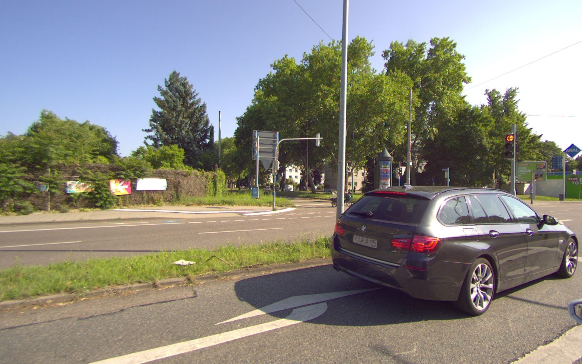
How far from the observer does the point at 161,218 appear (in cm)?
1282

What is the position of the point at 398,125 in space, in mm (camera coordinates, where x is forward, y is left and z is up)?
(35393, -12486, 6650)

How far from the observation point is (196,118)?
3676 centimetres

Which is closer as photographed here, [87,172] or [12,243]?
[12,243]

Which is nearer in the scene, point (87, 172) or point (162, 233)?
point (162, 233)

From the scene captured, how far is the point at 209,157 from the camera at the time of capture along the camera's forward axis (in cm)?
3235

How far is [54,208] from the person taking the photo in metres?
14.5

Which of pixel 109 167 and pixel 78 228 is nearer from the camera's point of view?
pixel 78 228

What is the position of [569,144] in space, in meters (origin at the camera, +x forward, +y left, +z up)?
(44.49, -41.17, 5.68)

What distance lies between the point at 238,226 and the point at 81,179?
1055cm

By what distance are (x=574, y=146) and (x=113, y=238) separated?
59105 mm

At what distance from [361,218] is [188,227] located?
7.41 m

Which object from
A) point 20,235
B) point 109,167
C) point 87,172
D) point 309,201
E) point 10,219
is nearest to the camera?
point 20,235

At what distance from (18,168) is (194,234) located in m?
12.3

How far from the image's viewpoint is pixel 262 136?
2514cm

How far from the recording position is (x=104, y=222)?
11.3 m

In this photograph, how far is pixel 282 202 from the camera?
77.3 ft

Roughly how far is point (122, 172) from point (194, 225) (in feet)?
30.2

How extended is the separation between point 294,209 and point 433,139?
3921 centimetres

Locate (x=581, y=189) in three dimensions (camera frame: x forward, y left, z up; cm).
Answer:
(4593, -4434, -72)

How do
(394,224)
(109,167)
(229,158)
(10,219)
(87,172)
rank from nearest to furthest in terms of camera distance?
(394,224) → (10,219) → (87,172) → (109,167) → (229,158)

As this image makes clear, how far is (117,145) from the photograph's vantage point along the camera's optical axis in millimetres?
39297

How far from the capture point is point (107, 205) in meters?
16.2
